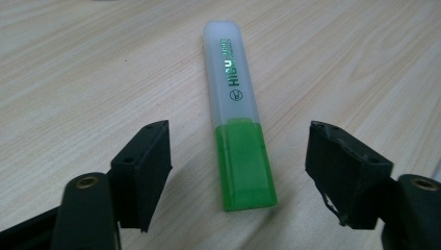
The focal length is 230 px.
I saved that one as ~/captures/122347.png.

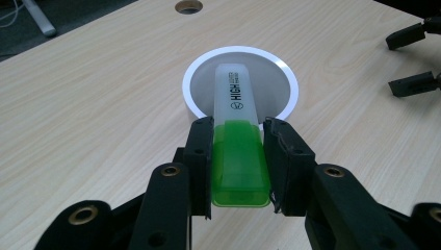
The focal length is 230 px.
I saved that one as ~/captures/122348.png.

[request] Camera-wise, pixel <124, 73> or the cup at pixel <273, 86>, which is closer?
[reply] the cup at pixel <273, 86>
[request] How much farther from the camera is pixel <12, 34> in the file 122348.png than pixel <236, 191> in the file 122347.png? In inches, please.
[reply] 50.1 inches
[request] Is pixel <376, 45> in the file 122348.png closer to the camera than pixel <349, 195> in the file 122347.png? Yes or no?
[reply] no
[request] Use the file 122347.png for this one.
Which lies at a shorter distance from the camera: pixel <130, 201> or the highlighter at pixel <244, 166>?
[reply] pixel <130, 201>
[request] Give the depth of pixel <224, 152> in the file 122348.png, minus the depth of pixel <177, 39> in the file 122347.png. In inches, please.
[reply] -2.7 inches
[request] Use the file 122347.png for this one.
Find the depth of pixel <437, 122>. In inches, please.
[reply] 5.6 inches
